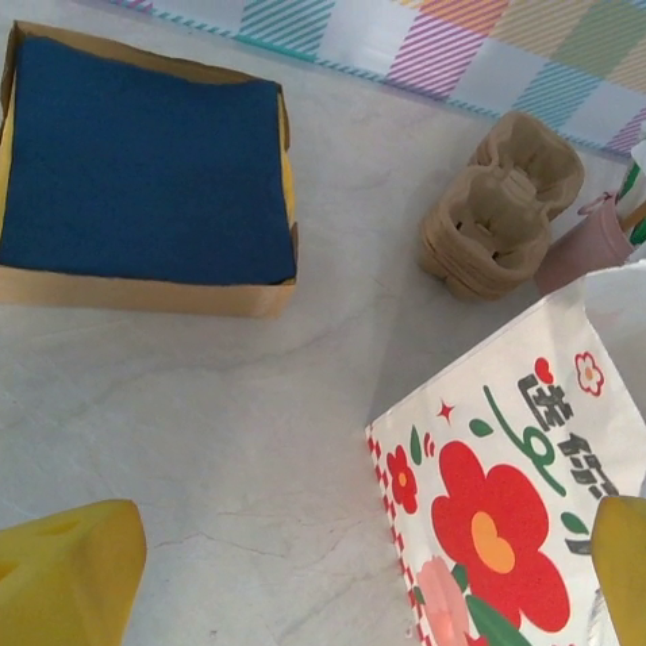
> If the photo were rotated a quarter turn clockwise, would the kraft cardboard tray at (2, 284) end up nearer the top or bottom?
top
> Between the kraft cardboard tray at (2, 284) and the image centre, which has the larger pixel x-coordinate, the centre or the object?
the centre
